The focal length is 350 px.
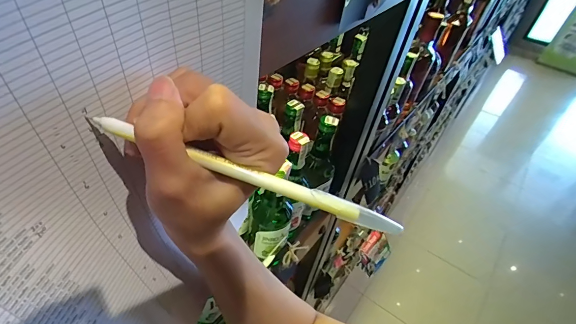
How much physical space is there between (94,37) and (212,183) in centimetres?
7.4

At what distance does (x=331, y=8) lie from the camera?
0.278 metres

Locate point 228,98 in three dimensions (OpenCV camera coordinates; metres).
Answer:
(-0.024, -0.025, 0.133)

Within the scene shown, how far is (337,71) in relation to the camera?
2.483 ft

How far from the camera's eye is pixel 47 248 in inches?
5.70

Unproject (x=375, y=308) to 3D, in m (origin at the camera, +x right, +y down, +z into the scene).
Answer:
(0.535, 0.921, 2.196)

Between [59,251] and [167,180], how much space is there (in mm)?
71

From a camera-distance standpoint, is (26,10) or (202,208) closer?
(26,10)

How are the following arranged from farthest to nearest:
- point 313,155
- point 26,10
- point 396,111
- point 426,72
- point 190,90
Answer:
point 426,72 → point 396,111 → point 313,155 → point 190,90 → point 26,10

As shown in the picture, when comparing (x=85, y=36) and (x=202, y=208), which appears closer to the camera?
(x=85, y=36)

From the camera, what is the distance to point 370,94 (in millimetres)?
541

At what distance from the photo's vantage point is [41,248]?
0.142 m

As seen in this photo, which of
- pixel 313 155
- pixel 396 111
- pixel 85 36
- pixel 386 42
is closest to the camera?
pixel 85 36

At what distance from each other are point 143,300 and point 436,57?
96.0cm

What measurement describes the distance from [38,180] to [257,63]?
0.443ft

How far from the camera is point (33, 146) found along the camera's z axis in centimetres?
12.5

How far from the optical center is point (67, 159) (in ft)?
0.460

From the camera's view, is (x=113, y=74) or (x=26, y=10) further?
(x=113, y=74)

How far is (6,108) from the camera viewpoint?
0.361ft

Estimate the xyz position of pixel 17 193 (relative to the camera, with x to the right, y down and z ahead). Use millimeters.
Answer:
(-109, 13, 128)

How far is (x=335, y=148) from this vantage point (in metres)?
0.645

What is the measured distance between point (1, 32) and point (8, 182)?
57mm
